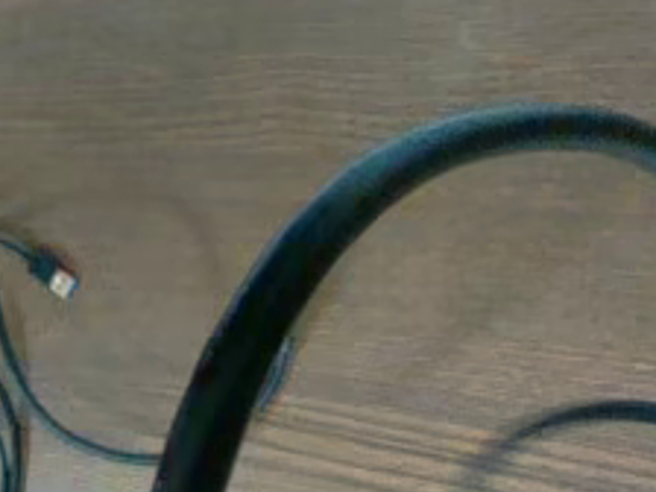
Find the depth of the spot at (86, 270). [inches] 21.3 in.
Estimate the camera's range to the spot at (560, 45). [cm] 47.1 cm.
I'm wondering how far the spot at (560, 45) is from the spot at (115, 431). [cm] 29.6 cm.
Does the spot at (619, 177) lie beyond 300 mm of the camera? Yep.
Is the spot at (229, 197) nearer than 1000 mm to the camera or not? Yep.
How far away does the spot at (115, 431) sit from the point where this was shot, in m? 0.507 m.
